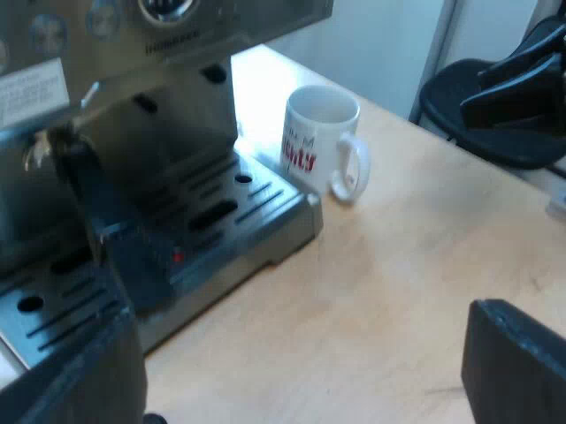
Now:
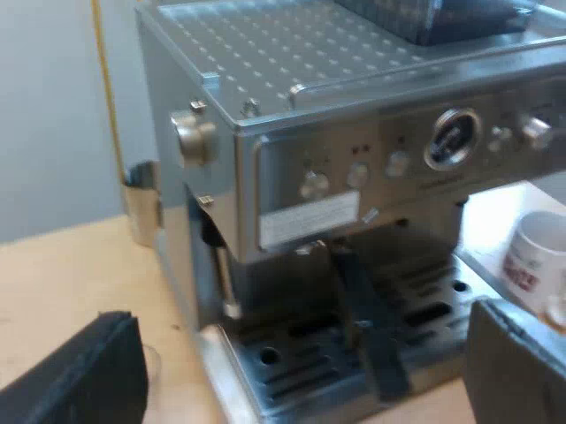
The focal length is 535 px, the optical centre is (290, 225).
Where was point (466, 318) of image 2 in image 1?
[254, 211]
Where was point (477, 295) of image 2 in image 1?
[262, 184]
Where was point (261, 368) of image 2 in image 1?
[20, 320]
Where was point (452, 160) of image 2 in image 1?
[177, 10]
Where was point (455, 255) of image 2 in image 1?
[237, 147]
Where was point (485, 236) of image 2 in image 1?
[266, 126]
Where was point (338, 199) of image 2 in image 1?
[31, 70]
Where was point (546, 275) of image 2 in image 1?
[323, 150]
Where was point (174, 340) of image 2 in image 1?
out of view
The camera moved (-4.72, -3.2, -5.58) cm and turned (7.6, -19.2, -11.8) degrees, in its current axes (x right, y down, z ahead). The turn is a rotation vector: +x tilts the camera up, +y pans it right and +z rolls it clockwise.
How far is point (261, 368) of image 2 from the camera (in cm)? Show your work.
Same point in image 1: (20, 320)
Lens distortion: small
Corrected for the turn = (20, 320) rotated by (-7.6, 19.2, 11.8) degrees = (195, 345)
Disparity in x = 195 - 261 = -66 px
Pixels from centre = 195 - 290 = -95 px
Depth = (focal length * move right - pixels from centre * move ahead) / disparity = (535 * (-4.72) - (-95) * (-5.58)) / (-66) = (-2525.2 - 530.1) / (-66) = -3055.3 / (-66) = 46.3 cm
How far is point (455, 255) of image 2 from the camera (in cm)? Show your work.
Same point in image 1: (237, 147)
Lens distortion: small
Corrected for the turn = (237, 147) rotated by (-7.6, 19.2, 11.8) degrees = (428, 227)
Disparity in y = 227 - 255 = -28 px
Pixels from centre = 227 - 225 = 2 px
Depth = (focal length * move down - pixels from centre * move ahead) / disparity = (535 * (-3.2) - 2 * (-5.58)) / (-28) = (-1712 - (-11.16)) / (-28) = -1700.84 / (-28) = 60.7 cm
